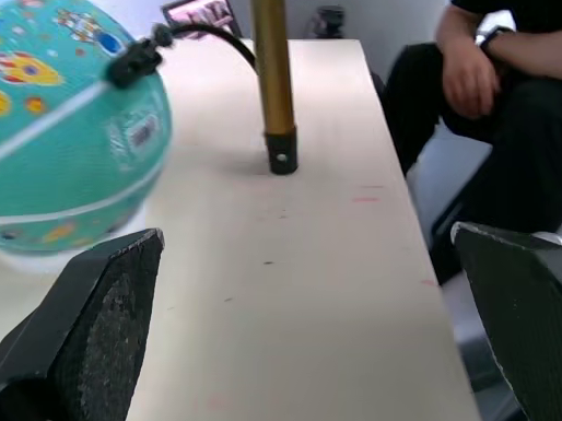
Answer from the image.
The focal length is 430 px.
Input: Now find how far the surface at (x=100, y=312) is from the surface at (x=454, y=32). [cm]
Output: 101.5 cm
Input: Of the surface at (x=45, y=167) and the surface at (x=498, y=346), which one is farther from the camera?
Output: the surface at (x=45, y=167)
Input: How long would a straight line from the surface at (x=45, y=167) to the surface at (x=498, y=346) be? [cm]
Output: 20.5 cm
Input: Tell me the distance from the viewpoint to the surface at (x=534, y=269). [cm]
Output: 7.6 cm
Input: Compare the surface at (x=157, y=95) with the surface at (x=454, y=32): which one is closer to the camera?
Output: the surface at (x=157, y=95)
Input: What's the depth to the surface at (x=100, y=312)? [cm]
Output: 6.7 cm
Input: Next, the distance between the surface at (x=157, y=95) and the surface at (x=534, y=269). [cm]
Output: 22.9 cm
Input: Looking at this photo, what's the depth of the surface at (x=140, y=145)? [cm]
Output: 24.5 cm
